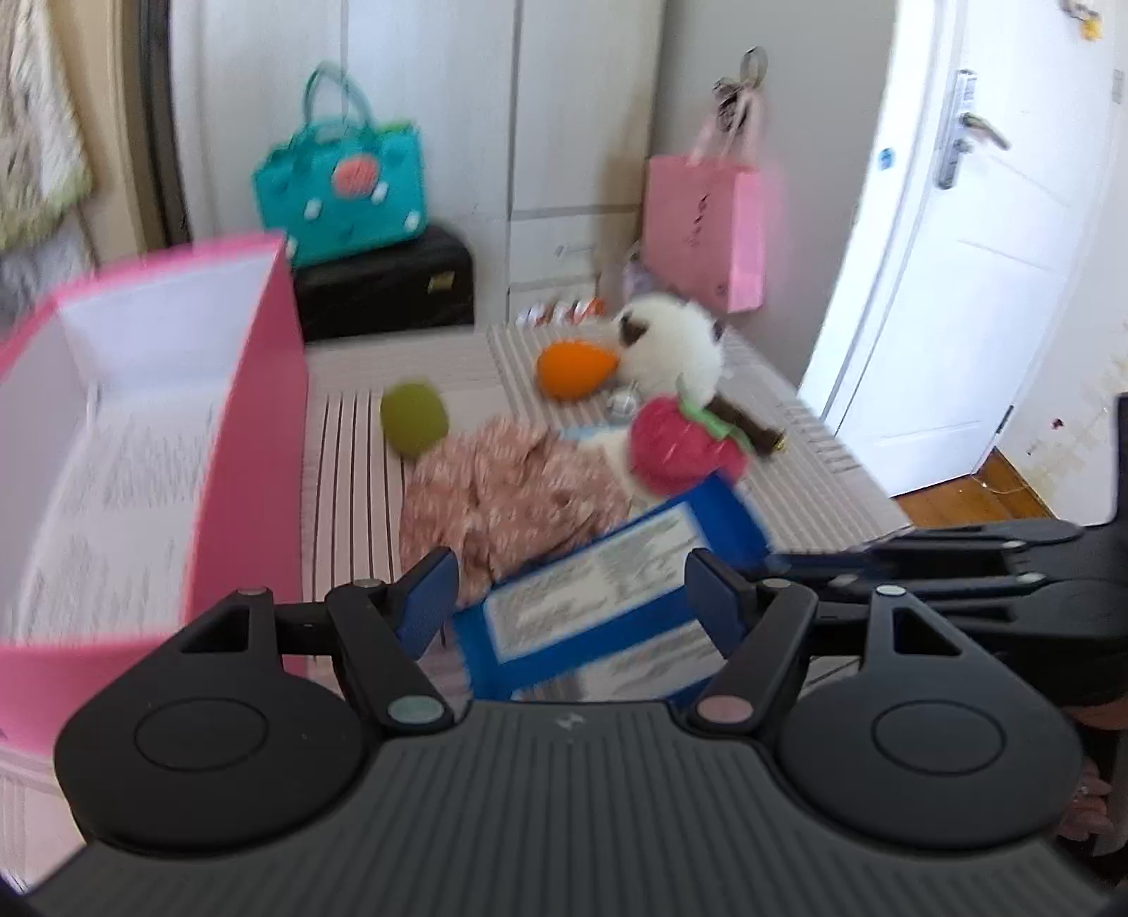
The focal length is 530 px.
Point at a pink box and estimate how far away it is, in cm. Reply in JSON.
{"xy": [154, 386], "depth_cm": 29.5}
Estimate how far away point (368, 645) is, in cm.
7.3
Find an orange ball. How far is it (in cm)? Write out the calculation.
Location: (573, 370)
Endpoints: (536, 370), (615, 370)
Size in the image = 615 - 536 = 79 px
Actual size ≈ 5.0 cm
Distance from the camera = focal length * actual size / size in the image = 530 * 5.0 / 79 = 33.5 cm
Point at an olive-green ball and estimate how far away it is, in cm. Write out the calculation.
Location: (413, 415)
Endpoints: (384, 431), (443, 405)
Size in the image = sqrt((443 - 384)^2 + (431 - 405)^2) = 64 px
Actual size ≈ 3.6 cm
Distance from the camera = focal length * actual size / size in the image = 530 * 3.6 / 64 = 29.8 cm
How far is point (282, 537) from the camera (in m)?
0.20
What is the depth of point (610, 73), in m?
0.94
